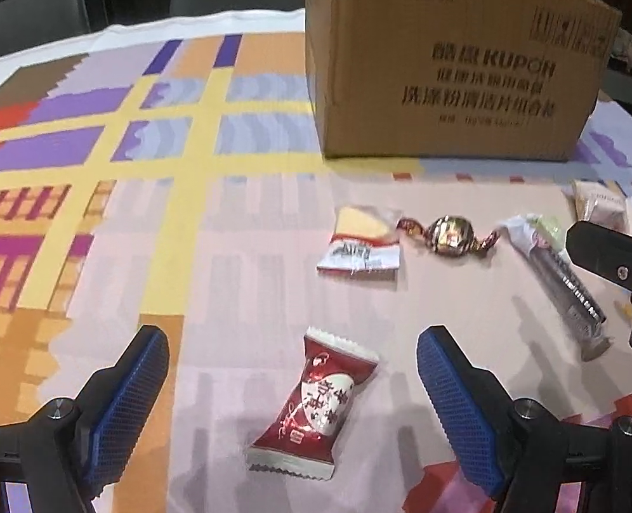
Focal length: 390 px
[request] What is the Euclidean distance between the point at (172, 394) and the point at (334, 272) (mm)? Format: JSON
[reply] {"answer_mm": 105}
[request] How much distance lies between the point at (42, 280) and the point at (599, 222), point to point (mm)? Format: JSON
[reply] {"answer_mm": 381}
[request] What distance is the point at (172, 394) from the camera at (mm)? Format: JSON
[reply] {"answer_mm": 163}
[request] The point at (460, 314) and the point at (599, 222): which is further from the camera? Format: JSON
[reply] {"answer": "point at (599, 222)"}
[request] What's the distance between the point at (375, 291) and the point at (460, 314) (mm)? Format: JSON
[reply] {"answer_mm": 48}
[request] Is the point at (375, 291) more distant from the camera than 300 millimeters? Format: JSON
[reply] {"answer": false}
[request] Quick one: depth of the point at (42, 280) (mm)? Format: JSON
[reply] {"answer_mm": 196}
